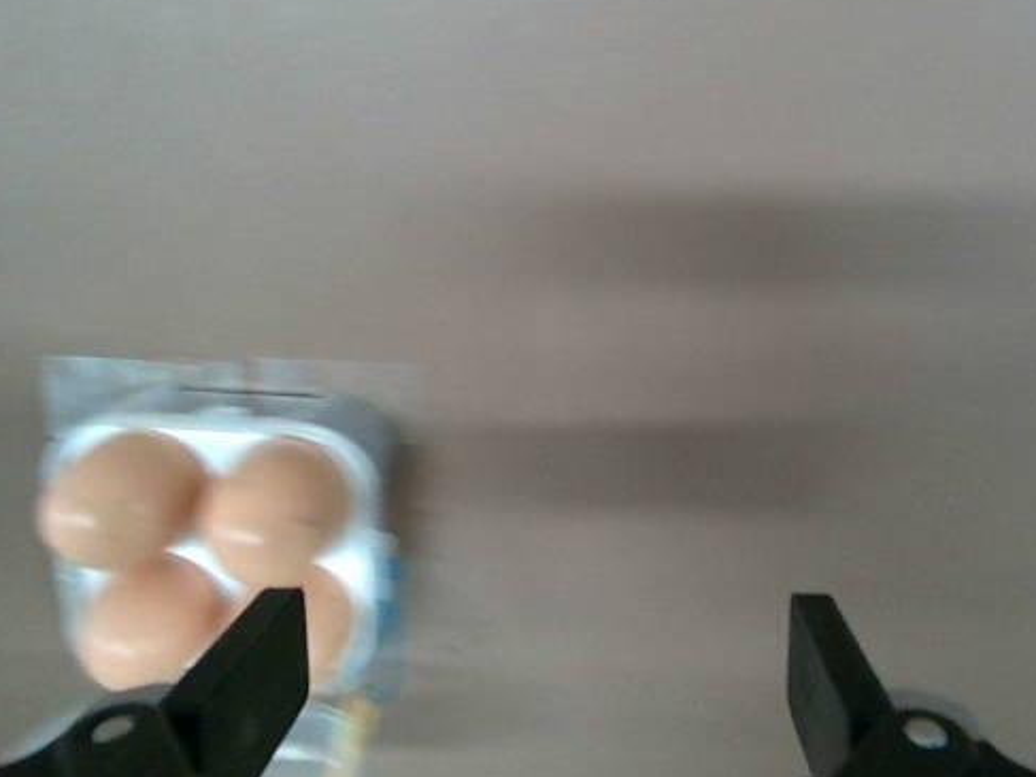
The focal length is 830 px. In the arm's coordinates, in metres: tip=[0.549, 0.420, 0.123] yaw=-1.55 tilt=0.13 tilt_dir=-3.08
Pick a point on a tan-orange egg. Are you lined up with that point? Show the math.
Tan-orange egg: at (128, 494)
Spot straight below the gripper: (572, 389)
Error right in the image ≈ -0.133 m
Error up in the image ≈ -0.014 m
Image right, in the arm's axes = (cos(yaw), sin(yaw)) = (cos(-1.55), sin(-1.55)) = (0.021, -1.000)
Image up, in the arm's axes = (-sin(yaw), cos(yaw)) = (1.000, 0.021)
Move = error right · image right + error up · image up = -0.133 · (0.021, -1.000) + (-0.014) · (1.000, 0.021) = (-0.017, 0.133) m
Goal = tip + move = (0.549, 0.420) + (-0.017, 0.133) = (0.532, 0.553) m
Length of the move = √((-0.017)² + 0.133²) = 0.134 m
Lined up (within 0.02 m)? 0.134 ≥ 0.02, so no
